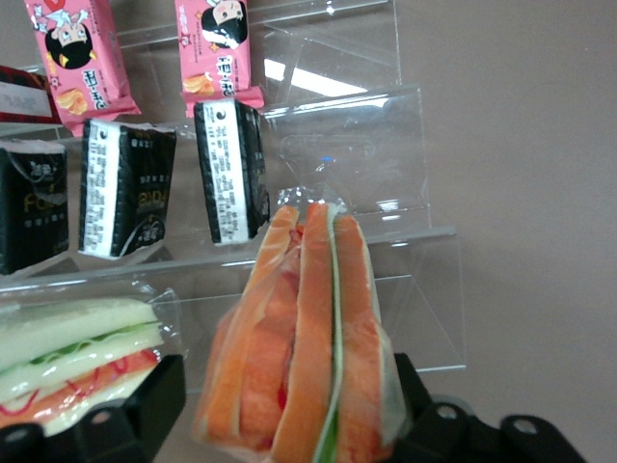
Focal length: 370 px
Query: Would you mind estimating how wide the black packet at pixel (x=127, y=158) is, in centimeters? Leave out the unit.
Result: 5.0
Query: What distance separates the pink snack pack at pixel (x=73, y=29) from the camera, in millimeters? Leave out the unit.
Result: 255
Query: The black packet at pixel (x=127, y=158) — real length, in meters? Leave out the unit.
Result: 0.073
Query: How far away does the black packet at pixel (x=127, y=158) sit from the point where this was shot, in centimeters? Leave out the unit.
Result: 19.6
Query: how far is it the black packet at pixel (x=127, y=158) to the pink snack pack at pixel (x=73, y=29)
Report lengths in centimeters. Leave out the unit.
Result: 13.6
